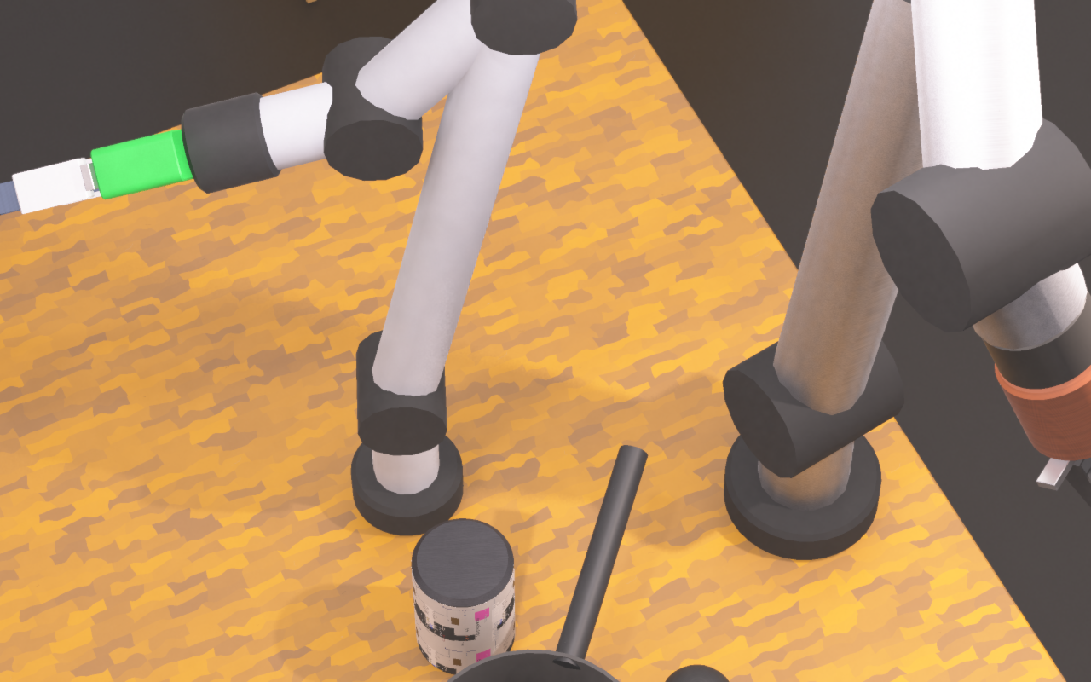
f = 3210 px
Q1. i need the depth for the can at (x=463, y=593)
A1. Approx. 229cm.

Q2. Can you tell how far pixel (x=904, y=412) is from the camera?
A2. Approx. 346cm.

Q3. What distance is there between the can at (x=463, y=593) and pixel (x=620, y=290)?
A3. Approx. 38cm.

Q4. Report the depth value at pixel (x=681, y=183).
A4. Approx. 264cm.

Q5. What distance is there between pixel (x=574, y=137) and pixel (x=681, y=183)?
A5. Approx. 10cm.

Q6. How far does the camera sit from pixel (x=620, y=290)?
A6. Approx. 258cm.

